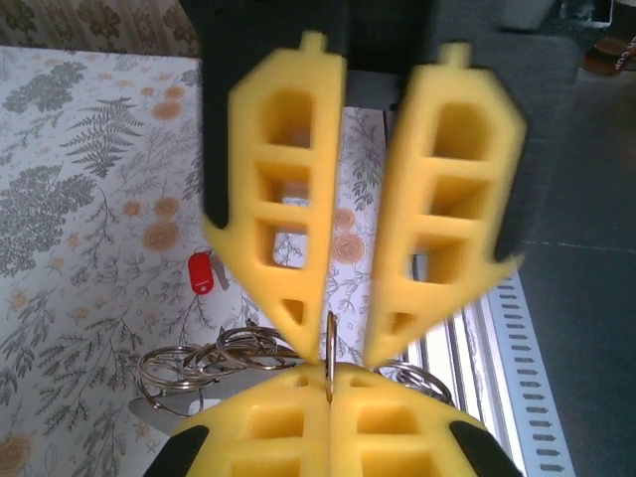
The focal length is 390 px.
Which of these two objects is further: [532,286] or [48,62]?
[48,62]

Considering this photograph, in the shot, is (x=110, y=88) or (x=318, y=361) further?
(x=110, y=88)

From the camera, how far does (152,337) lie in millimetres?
356

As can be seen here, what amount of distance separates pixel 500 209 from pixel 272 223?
0.045 meters

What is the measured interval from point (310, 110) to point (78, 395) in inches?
14.14

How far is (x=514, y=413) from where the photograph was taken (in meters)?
0.333

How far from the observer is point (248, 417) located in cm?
7.1

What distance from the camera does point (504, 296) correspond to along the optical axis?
1.305ft

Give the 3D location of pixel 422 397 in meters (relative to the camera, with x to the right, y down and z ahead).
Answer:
(0.019, 0.030, 0.073)

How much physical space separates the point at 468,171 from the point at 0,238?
0.501m

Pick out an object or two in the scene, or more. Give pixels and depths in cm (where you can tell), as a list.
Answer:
- tiny red key [202,273]: 39.2 cm
- thin metal ring [328,337]

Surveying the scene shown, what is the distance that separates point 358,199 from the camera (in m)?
0.463

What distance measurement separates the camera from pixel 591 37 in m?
0.089

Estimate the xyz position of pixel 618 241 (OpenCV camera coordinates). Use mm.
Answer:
(344, 3, 443)

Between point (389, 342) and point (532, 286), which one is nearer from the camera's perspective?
point (389, 342)

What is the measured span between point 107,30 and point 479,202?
781 mm

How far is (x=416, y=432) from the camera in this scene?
6.6 centimetres

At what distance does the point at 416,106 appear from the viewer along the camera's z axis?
2.73 inches
